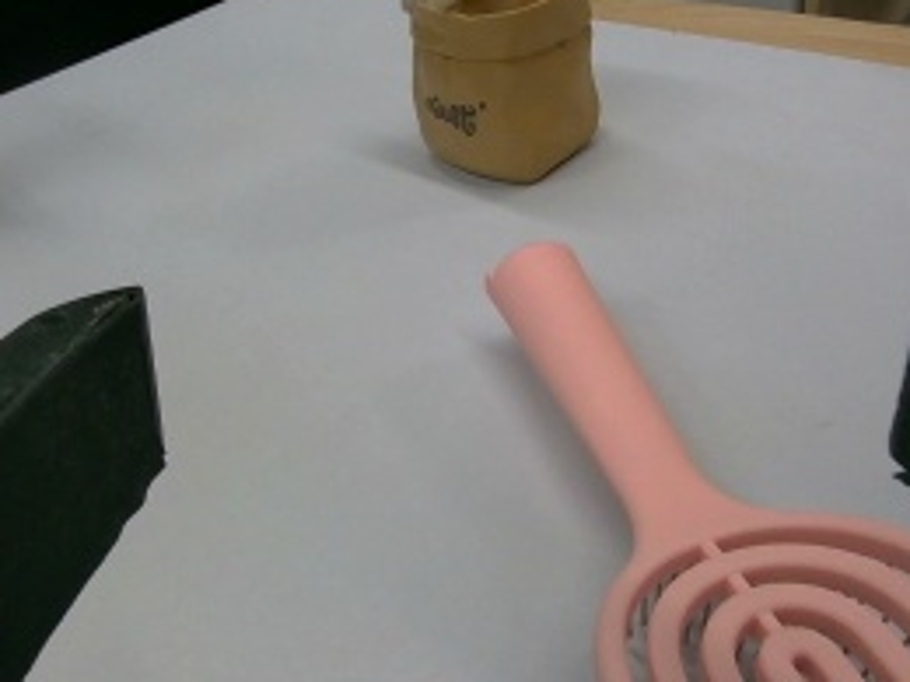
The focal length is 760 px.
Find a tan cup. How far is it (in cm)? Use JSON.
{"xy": [502, 68], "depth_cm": 29.8}
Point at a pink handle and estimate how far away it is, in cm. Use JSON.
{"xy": [540, 288], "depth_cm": 22.0}
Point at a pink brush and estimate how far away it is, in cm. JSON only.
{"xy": [761, 592], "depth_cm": 14.2}
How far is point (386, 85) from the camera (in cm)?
45.1
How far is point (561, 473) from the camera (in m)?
0.21
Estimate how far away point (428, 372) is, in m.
0.25
